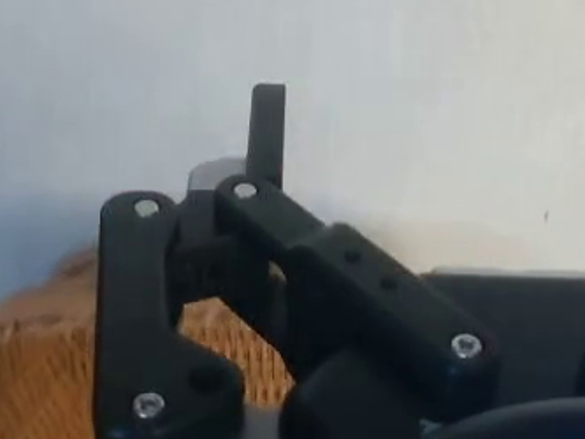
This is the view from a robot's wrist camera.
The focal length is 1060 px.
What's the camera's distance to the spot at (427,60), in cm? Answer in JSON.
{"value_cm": 40.0}

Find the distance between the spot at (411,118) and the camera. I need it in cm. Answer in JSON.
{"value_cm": 41.5}

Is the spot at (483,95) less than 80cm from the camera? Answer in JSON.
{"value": true}

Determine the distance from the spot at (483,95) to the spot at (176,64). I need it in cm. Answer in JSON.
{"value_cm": 11.7}

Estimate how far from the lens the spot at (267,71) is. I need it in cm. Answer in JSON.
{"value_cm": 40.0}

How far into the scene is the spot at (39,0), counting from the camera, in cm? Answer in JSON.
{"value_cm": 38.2}

